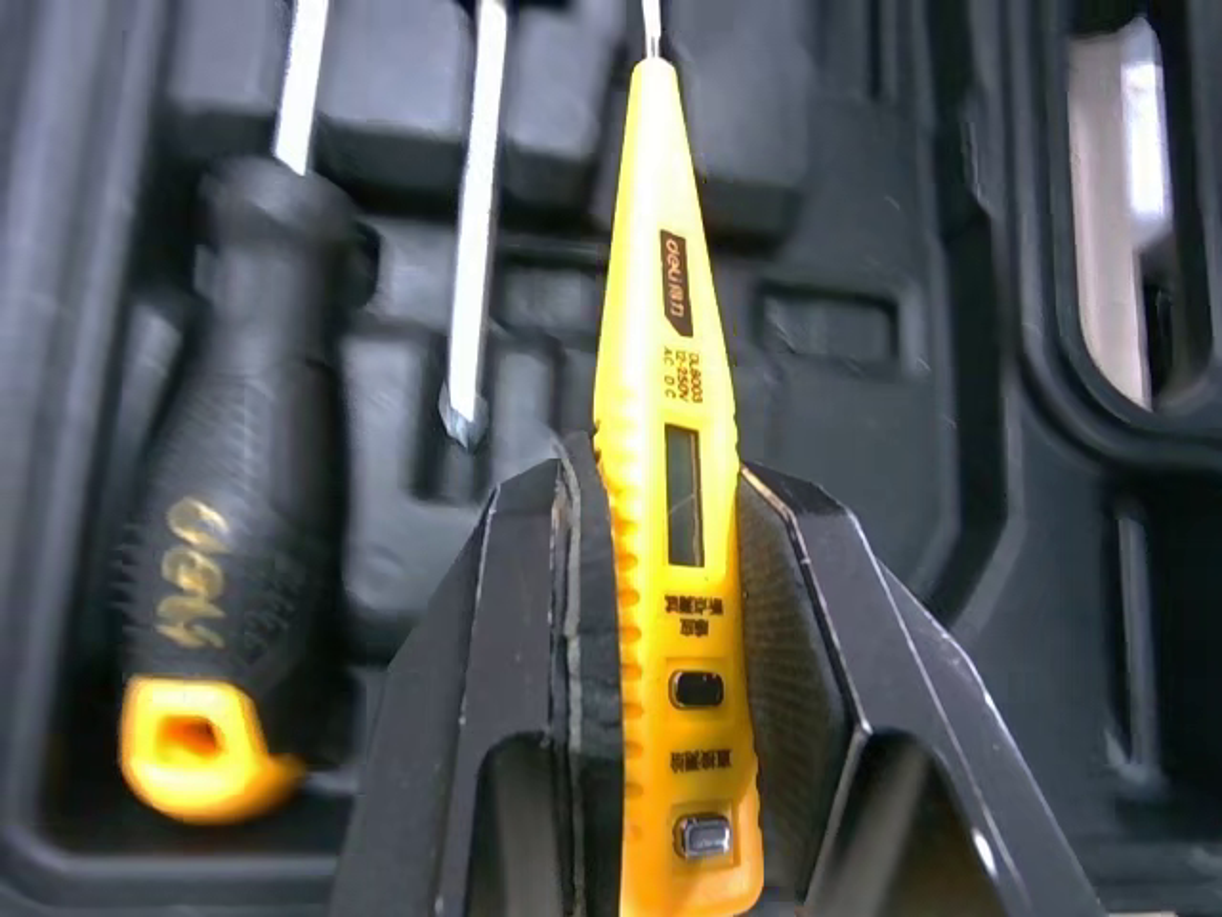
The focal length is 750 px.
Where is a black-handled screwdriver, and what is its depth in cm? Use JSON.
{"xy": [218, 574], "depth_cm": 9.6}
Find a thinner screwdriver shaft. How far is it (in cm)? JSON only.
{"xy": [466, 232], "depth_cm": 11.6}
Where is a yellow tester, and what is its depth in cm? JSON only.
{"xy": [669, 461], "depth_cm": 9.0}
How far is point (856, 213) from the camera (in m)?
0.13
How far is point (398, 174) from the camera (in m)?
0.12
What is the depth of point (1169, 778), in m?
0.12
